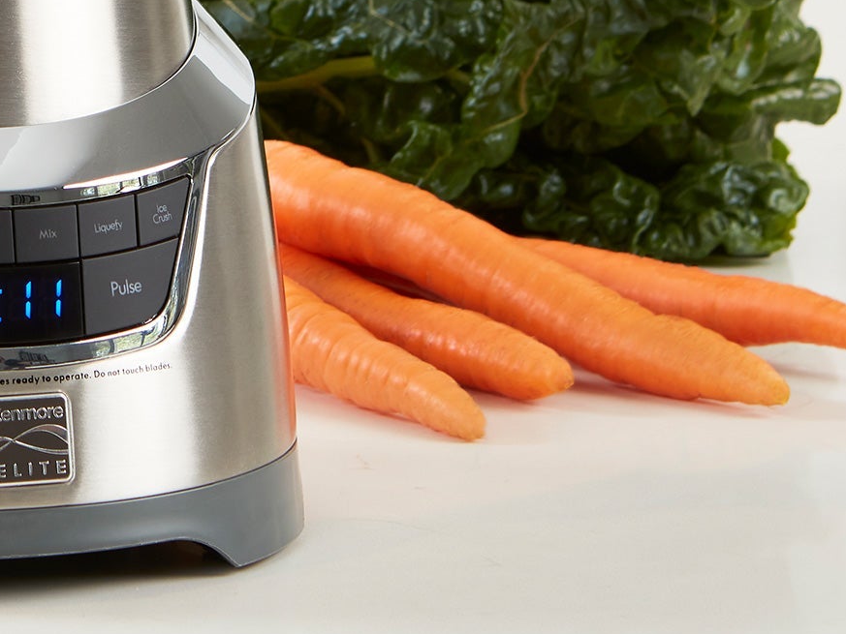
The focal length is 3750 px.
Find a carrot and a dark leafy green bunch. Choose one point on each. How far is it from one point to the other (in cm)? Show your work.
Carrot: at (500, 279), depth ≈ 114.4 cm
Dark leafy green bunch: at (531, 12), depth ≈ 123.2 cm
Offset across the image ≈ 8.0 cm
Depth offset = 123.2 - 114.4 = 8.8 cm
Total distance = √(offset across the image² + depth offset²) = √(8.0² + 8.8²) = 11.9 cm
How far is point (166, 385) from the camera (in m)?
0.95
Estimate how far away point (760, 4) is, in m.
1.24
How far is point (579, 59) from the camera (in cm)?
123.8
